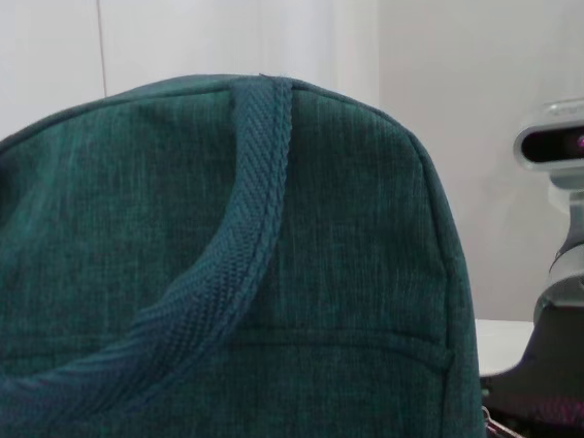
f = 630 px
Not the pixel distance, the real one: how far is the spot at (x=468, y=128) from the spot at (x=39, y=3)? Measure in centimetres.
Approximately 117.3 cm.
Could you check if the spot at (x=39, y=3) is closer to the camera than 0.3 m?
no
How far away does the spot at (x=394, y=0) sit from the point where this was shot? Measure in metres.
It's roughly 1.510 m from the lens.
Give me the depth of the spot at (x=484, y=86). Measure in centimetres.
148.1 cm.
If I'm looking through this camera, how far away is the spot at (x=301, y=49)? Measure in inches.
That's 41.1 in.
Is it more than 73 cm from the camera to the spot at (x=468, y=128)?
yes
